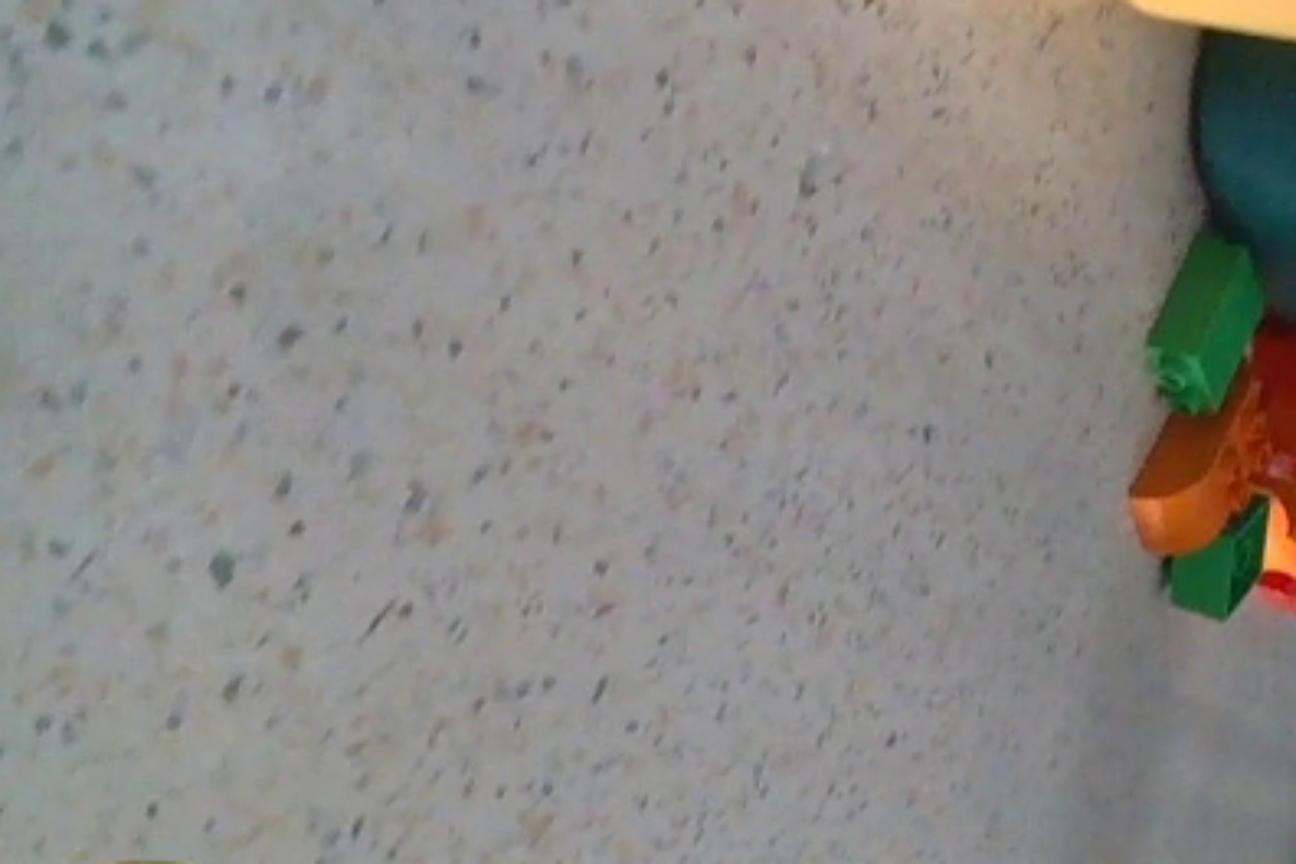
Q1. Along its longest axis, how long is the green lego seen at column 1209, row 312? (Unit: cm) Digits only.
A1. 5

